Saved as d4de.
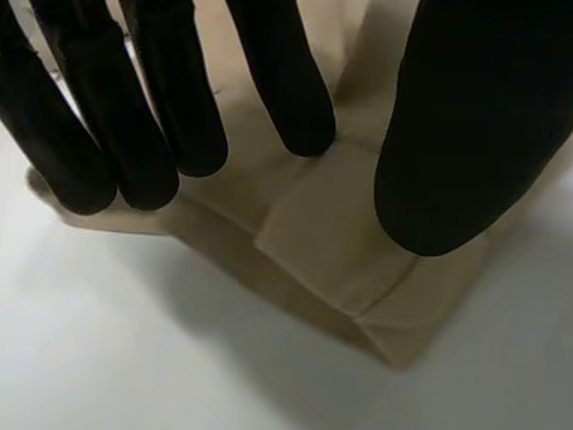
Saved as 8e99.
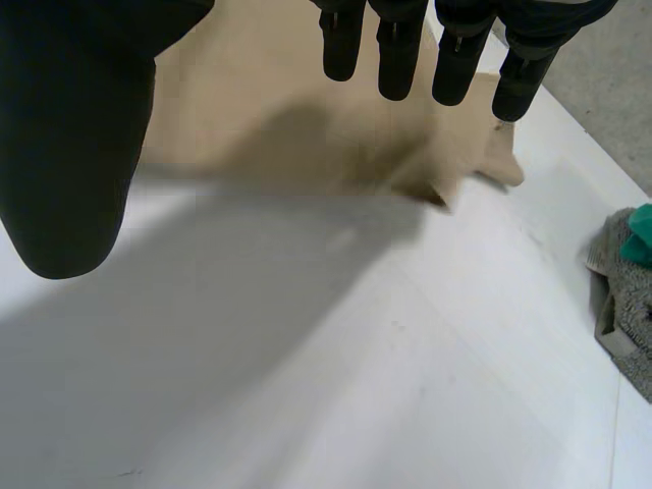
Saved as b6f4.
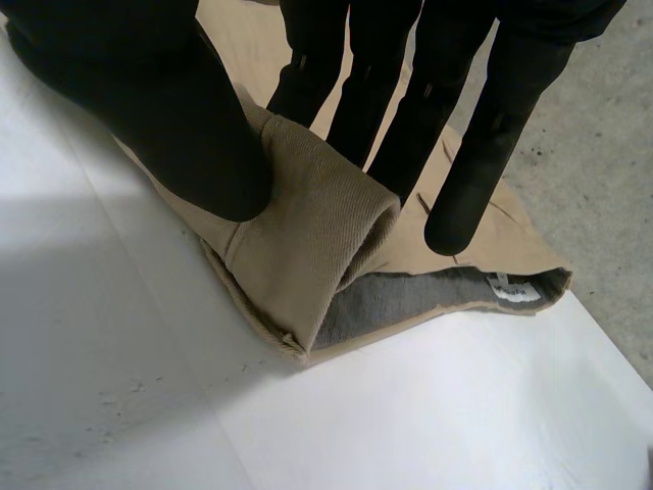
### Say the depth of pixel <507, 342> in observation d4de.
12.1 centimeters

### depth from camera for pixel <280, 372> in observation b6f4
13.9 centimeters

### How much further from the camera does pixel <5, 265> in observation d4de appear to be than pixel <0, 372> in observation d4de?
5.4 centimeters

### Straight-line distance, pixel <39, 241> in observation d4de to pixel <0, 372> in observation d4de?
6.9 centimeters

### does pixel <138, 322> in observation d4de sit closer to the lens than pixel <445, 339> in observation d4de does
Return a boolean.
false

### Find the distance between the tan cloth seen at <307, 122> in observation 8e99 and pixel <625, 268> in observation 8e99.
29.0 centimeters

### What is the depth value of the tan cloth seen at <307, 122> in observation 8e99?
25.8 centimeters

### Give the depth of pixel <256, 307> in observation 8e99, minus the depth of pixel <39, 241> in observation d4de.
-8.2 centimeters

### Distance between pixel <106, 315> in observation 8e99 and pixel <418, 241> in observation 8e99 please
18.6 centimeters

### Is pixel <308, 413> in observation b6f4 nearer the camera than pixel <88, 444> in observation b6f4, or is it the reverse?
pixel <88, 444> in observation b6f4

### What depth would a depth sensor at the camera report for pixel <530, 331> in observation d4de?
12.0 centimeters

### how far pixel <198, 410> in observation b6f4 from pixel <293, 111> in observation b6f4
10.0 centimeters

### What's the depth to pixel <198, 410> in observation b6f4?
11.5 centimeters

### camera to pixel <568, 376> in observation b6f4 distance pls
31.0 centimeters

